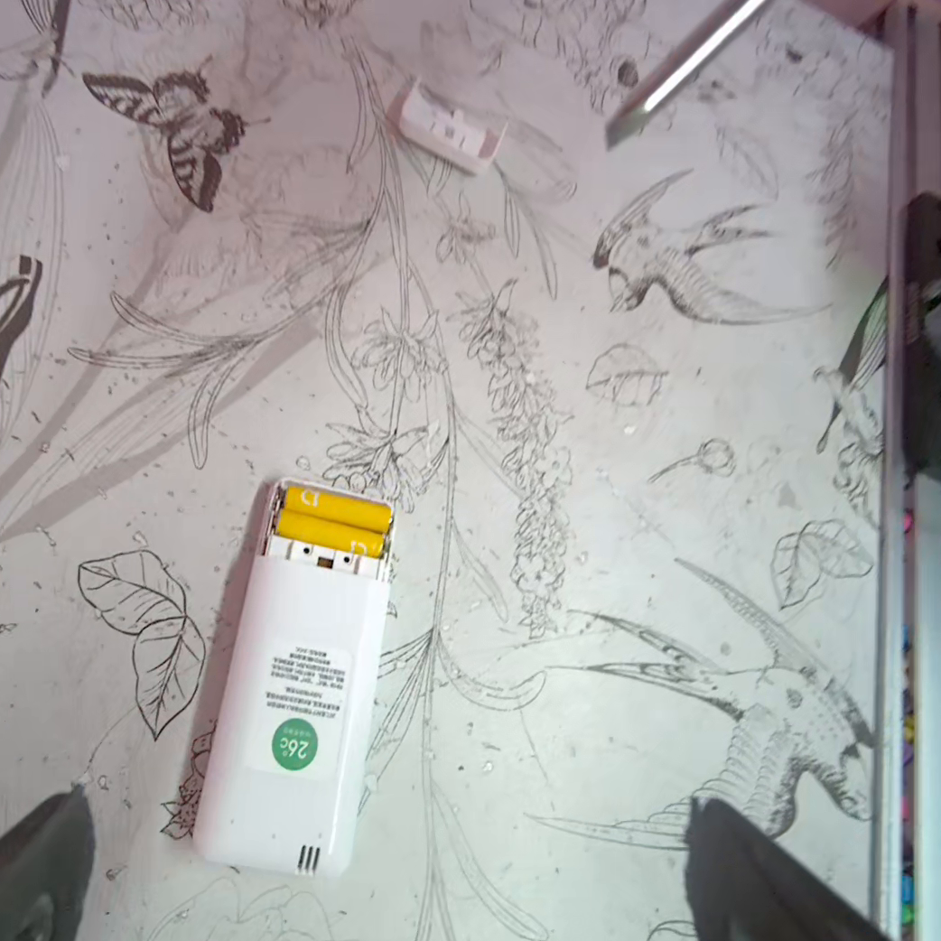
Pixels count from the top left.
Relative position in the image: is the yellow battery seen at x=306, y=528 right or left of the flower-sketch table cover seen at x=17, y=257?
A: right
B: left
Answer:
A: right
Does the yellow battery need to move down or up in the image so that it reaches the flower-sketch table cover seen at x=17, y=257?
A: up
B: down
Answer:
A: up
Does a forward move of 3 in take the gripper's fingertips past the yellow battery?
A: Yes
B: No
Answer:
B: No
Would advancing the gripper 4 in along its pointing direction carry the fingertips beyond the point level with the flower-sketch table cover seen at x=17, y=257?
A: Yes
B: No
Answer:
B: No
